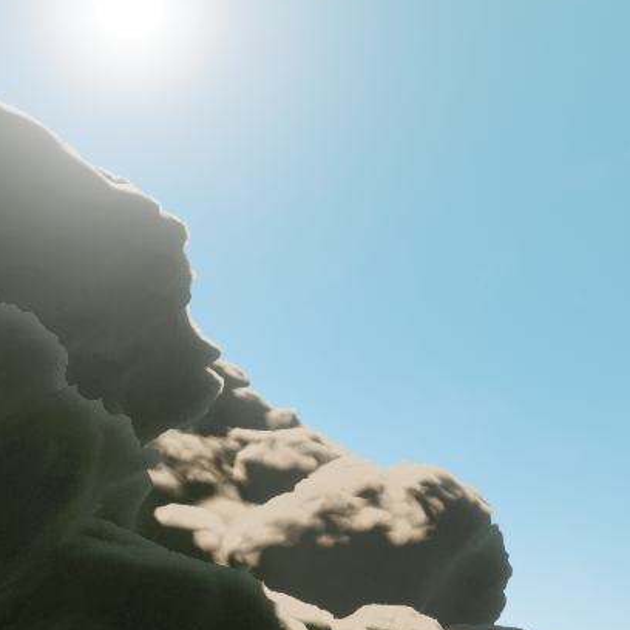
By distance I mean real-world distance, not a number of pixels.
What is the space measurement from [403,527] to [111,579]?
212 ft

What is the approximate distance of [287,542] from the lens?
7357 cm

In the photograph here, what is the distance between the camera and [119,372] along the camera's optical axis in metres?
42.1

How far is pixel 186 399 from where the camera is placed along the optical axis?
53965 millimetres

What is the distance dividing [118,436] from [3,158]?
2227cm

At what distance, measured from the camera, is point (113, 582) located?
18.8 meters

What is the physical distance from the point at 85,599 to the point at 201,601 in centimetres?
456

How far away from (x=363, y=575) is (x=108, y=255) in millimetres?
59026

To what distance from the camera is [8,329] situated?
58.1 feet

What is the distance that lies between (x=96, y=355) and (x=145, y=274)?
7817 mm

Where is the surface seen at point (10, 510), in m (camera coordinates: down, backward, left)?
(6.34, -15.77, 9.95)

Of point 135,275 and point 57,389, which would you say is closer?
point 57,389

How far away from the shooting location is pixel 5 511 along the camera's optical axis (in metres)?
15.7

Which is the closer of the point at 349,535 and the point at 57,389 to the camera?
the point at 57,389

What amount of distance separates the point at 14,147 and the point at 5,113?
2.93 metres

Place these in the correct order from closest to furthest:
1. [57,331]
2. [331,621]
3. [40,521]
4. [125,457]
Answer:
[40,521]
[125,457]
[331,621]
[57,331]

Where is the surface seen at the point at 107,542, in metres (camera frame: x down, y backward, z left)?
(9.98, -21.56, 9.16)

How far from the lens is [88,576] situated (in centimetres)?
1855

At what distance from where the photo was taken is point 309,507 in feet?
258

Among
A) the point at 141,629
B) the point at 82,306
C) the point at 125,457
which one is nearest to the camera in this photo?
the point at 141,629

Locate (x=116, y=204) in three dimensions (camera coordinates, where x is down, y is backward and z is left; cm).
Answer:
(-903, -3928, 1624)

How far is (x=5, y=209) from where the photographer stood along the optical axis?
31624mm

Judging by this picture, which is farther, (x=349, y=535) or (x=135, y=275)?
(x=349, y=535)
